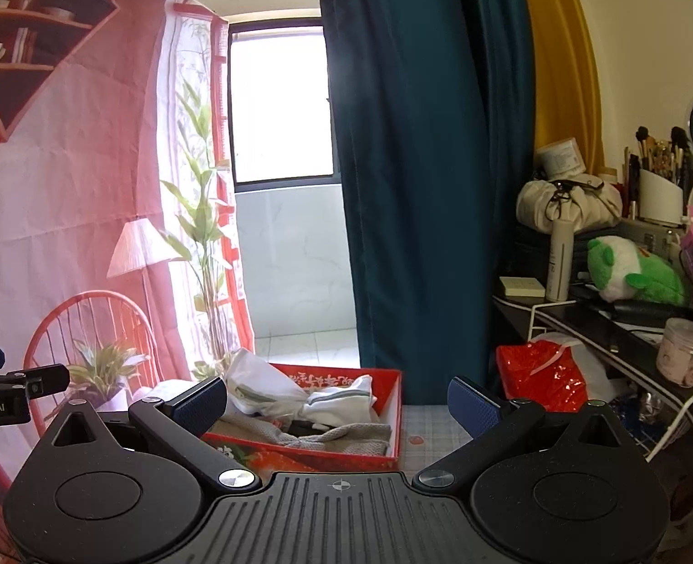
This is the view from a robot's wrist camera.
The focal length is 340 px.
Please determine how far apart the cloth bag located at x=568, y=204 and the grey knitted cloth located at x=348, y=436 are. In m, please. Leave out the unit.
0.579
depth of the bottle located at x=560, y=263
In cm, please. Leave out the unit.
53.6
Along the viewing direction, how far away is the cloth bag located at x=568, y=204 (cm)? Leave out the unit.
55.1
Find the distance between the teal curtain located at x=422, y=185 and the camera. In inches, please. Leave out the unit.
22.8
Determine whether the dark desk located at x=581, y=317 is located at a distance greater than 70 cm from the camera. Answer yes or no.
No.
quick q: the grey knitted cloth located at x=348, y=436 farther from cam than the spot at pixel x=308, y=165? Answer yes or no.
No.
